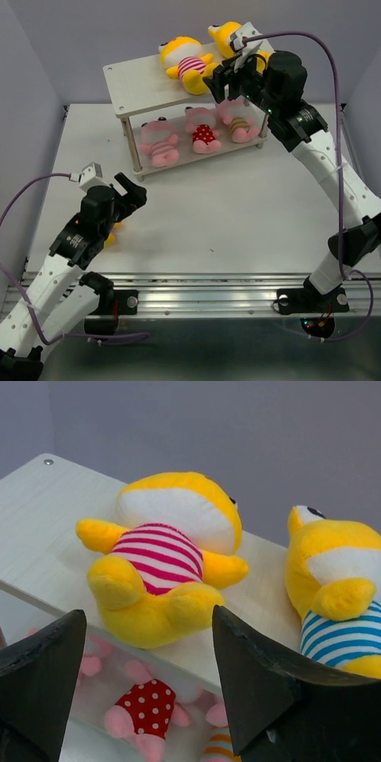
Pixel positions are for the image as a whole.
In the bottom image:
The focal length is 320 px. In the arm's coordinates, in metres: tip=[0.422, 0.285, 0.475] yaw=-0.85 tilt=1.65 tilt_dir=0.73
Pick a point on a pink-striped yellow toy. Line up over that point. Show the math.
Pink-striped yellow toy: pixel (162, 559)
Going straight down, the gripper lands at: (127, 700)
Offset right in the picture ~ 0.014 m
Offset up in the picture ~ 0.072 m
Picture right, in the arm's axes = (cos(yaw), sin(yaw)) = (cos(-0.85), sin(-0.85)) = (0.660, -0.751)
Picture up, in the arm's axes = (-sin(yaw), cos(yaw)) = (0.751, 0.660)
Move = offset right * picture right + offset up * picture up = 0.014 * (0.660, -0.751) + 0.072 * (0.751, 0.660) = (0.063, 0.037) m
Goal = tip + move = (0.422, 0.285) + (0.063, 0.037) = (0.485, 0.322) m
Length of the move = sqrt(0.063**2 + 0.037**2) = 0.073 m
Lined up before the move (within 0.02 m)? 0.073 >= 0.02, so no
